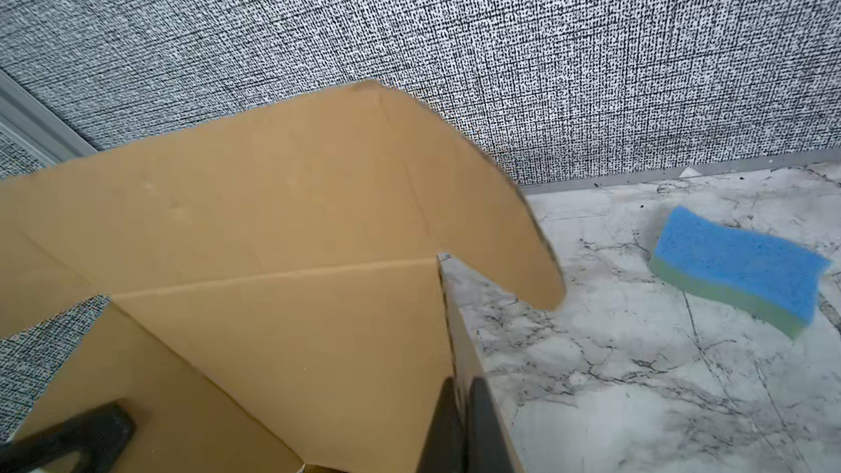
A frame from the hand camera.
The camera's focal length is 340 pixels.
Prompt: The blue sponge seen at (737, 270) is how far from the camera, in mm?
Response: About 269 millimeters

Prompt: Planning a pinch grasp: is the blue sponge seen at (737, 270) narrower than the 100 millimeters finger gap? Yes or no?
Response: Yes

